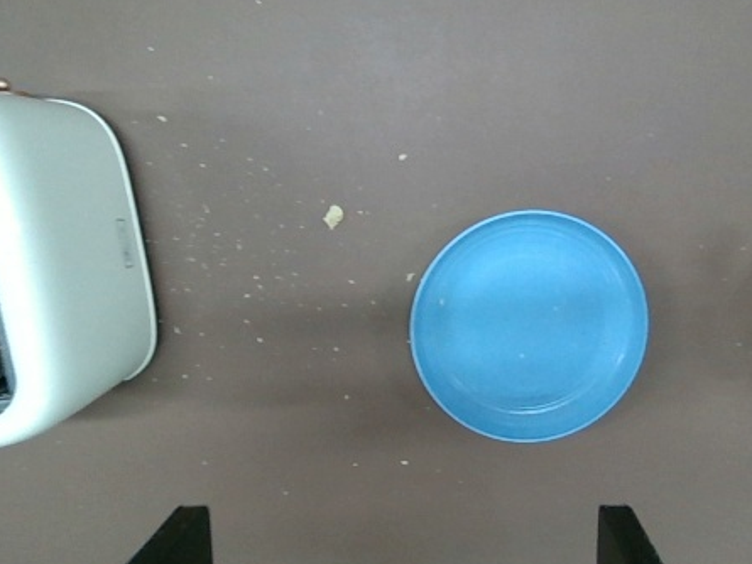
If the robot's rightward approach in the camera view was meant to end in line with the toaster, which error did it make, stopped short or overshot?
(A) stopped short
(B) overshot
Answer: (B)
Which way should the camera turn, left or right, for the toaster to leave the frame before whatever is at the centre of the current view does?
(A) left
(B) right
Answer: (B)
